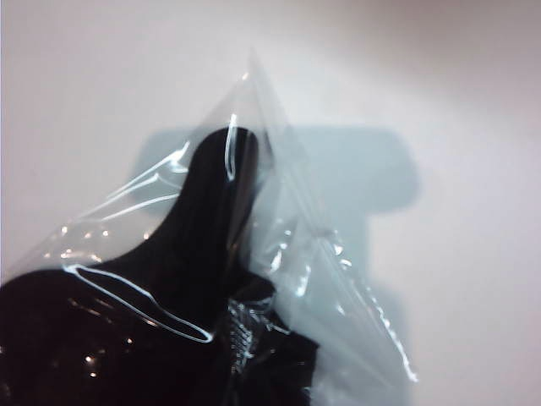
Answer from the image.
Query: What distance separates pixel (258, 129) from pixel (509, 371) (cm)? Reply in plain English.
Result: Roughly 9.5 cm.
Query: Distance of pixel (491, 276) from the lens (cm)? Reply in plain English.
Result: Around 10.6 cm.
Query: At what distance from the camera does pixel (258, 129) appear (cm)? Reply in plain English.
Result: Somewhere near 11.2 cm.
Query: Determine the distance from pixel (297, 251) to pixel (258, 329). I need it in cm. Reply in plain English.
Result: Roughly 2.3 cm.
